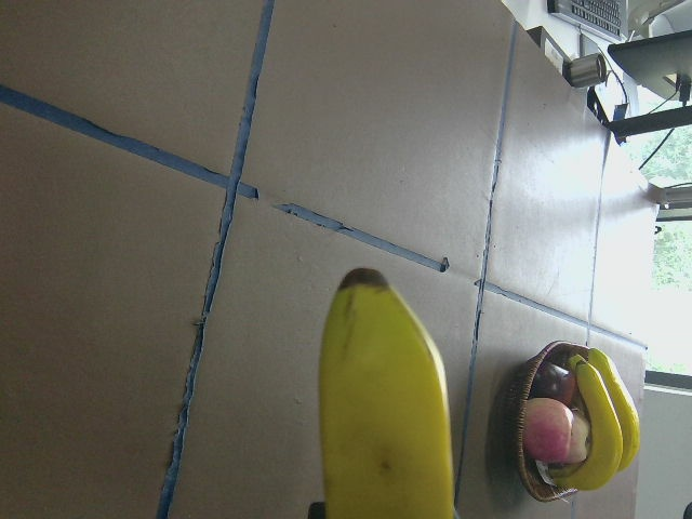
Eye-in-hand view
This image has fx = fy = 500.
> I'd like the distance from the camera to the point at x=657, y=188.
roughly 128.9cm
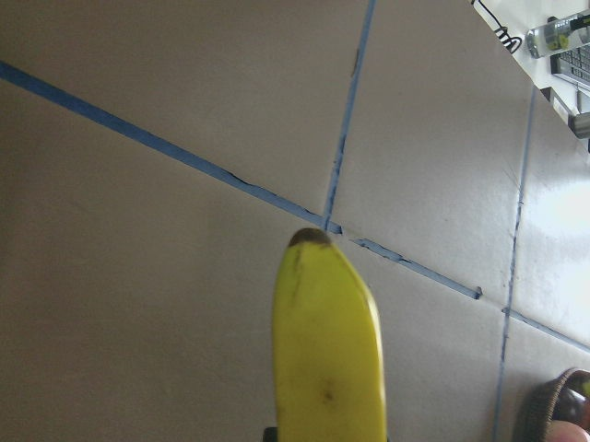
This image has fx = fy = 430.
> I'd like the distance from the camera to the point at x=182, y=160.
roughly 33.0cm
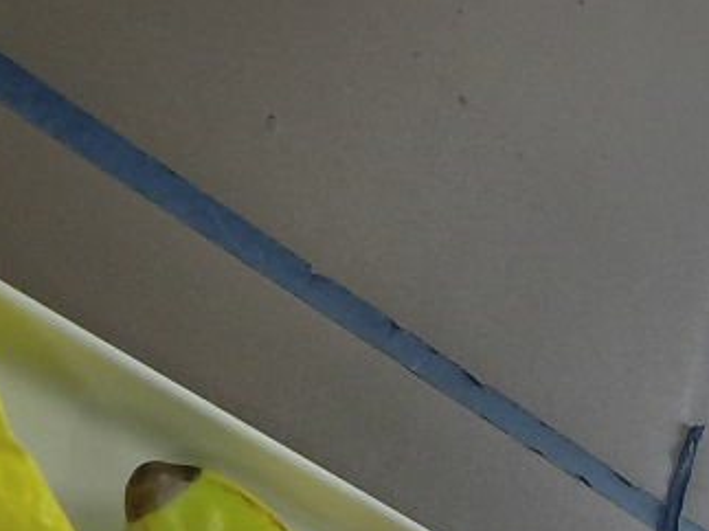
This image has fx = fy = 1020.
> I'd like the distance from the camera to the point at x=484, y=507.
roughly 29.5cm
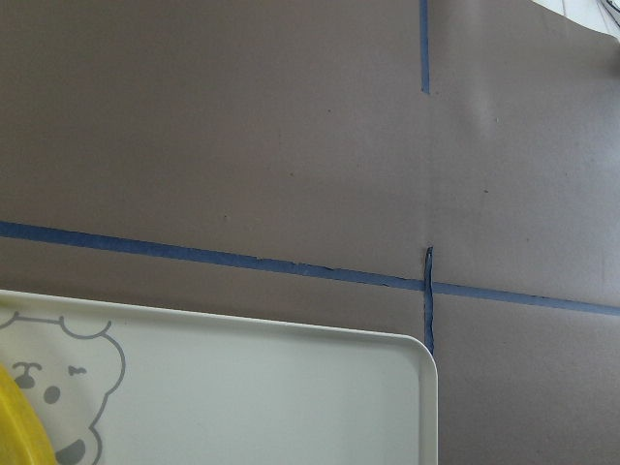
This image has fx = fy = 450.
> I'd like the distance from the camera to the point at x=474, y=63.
roughly 51.8cm
